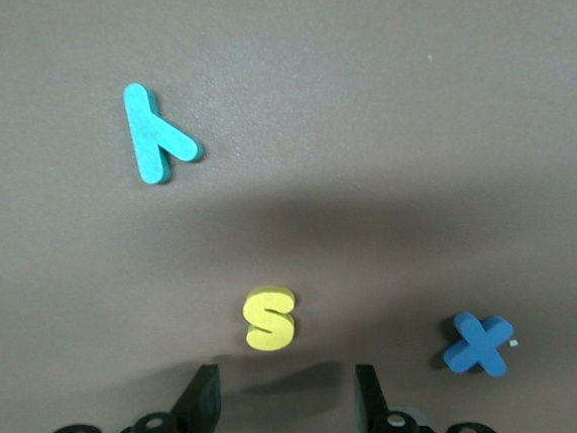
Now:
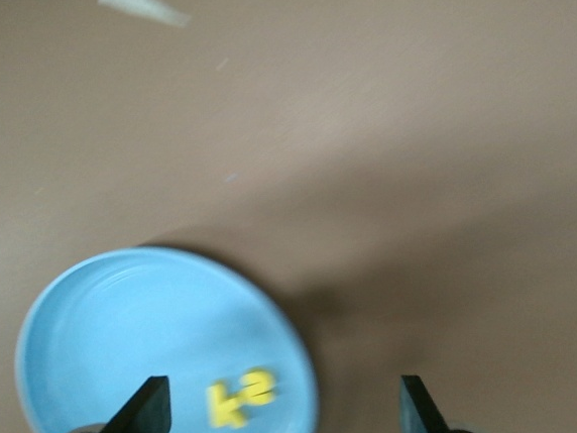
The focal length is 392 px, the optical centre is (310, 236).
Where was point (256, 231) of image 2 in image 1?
out of view
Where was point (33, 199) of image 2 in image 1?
out of view
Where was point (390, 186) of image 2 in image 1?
out of view
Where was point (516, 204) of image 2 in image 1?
out of view
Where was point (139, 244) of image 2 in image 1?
out of view
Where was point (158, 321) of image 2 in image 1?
out of view
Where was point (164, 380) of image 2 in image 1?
on the gripper
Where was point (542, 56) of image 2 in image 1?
out of view
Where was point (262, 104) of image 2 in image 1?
out of view
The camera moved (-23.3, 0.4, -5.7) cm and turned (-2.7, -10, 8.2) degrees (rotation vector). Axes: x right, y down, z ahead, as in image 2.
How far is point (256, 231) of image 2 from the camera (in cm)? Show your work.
In image 1: out of view, so can't triangulate
Depth by eye ~ 24.5 cm
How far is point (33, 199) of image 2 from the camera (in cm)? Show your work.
In image 1: out of view, so can't triangulate
Depth by eye ~ 25.7 cm
